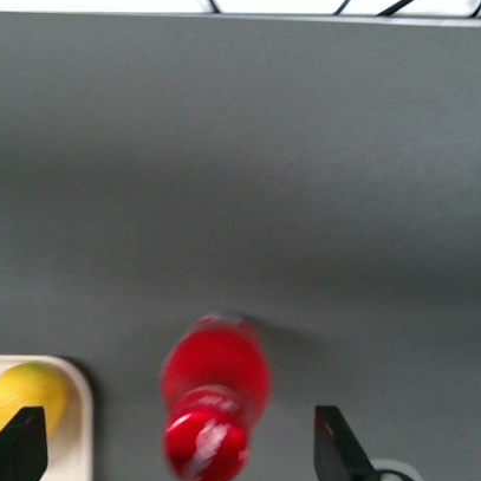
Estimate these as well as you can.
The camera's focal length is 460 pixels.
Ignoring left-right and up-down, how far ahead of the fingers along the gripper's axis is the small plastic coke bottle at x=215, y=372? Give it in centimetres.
About 3.4 cm.

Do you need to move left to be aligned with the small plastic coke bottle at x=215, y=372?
No.

